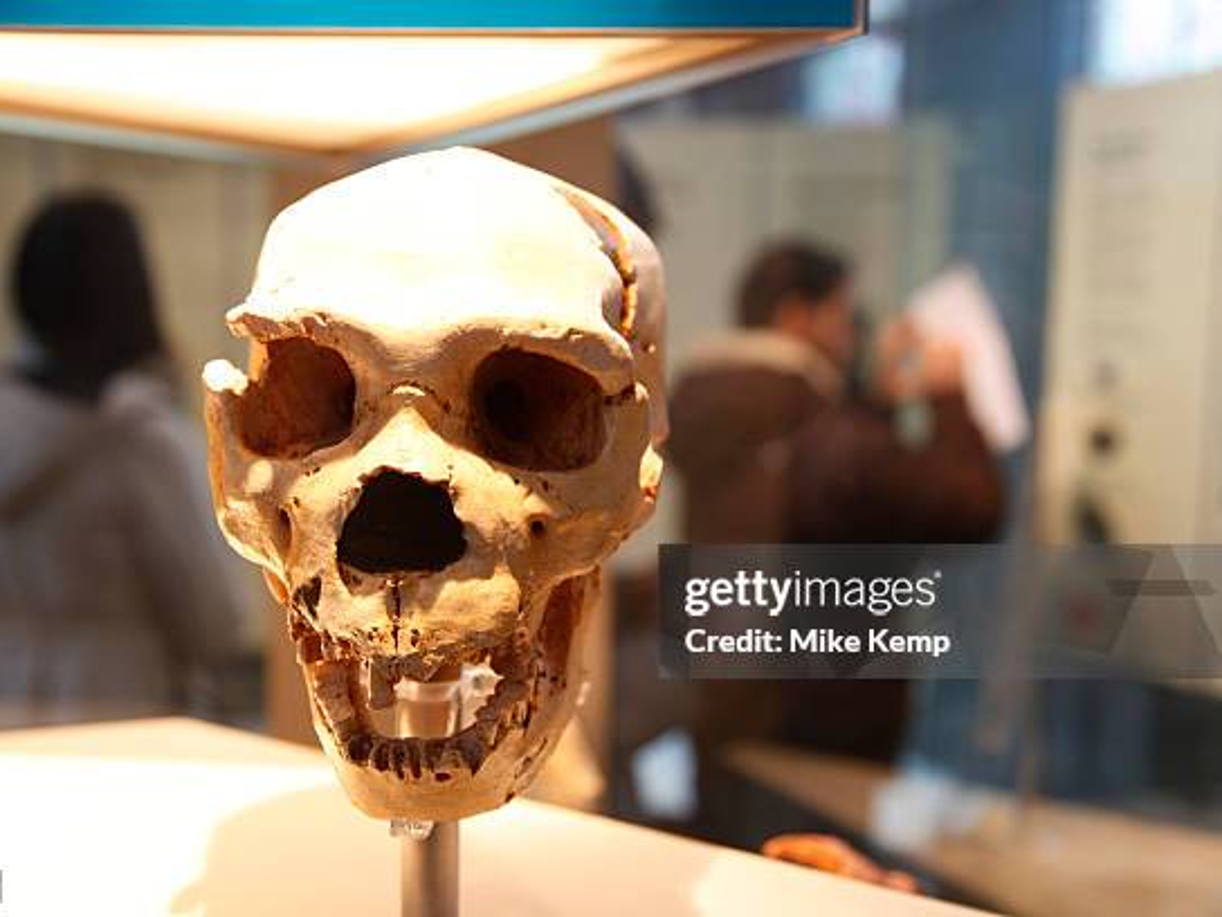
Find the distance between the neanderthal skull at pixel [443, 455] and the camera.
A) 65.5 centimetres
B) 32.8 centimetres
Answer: A
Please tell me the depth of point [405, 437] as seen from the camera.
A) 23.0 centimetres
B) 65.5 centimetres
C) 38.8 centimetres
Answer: B
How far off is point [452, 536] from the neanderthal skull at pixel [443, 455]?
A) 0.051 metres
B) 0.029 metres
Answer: B
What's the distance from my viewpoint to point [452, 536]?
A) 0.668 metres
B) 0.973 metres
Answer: A
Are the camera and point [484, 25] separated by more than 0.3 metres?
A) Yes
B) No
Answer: A
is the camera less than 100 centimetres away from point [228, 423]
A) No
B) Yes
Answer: B
